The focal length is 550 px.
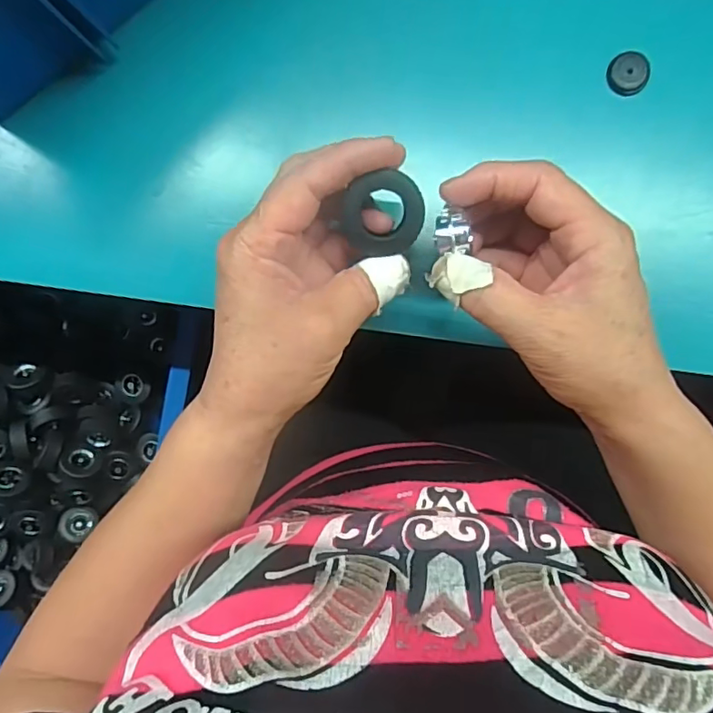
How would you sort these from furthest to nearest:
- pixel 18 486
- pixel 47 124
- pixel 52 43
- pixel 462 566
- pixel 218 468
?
pixel 18 486 → pixel 47 124 → pixel 52 43 → pixel 218 468 → pixel 462 566

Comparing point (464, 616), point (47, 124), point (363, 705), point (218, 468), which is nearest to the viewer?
point (363, 705)

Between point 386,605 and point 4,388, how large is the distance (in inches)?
17.38

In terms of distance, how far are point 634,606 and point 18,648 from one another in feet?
0.967

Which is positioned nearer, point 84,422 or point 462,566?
point 462,566

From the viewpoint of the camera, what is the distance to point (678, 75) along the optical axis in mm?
307

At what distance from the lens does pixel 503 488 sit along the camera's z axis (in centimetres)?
31.6

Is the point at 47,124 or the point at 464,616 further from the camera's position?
the point at 47,124

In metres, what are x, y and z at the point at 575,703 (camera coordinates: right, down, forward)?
(0.070, 0.111, 0.165)

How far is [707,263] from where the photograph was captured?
294 millimetres

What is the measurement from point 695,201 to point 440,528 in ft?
0.729

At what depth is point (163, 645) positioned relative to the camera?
0.202 metres

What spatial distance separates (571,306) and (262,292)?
0.131m

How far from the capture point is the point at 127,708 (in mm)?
179

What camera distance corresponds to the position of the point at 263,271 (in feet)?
0.770

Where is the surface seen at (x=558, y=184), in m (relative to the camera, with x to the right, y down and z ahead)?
(0.085, -0.071, 0.234)

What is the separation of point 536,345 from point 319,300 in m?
0.094

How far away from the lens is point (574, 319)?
8.99 inches

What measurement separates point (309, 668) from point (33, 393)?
45.5cm

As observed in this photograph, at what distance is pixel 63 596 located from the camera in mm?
276

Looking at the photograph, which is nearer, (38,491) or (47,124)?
(47,124)

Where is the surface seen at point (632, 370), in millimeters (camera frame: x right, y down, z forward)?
(118, 7, 231)

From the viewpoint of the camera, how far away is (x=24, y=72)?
305 millimetres
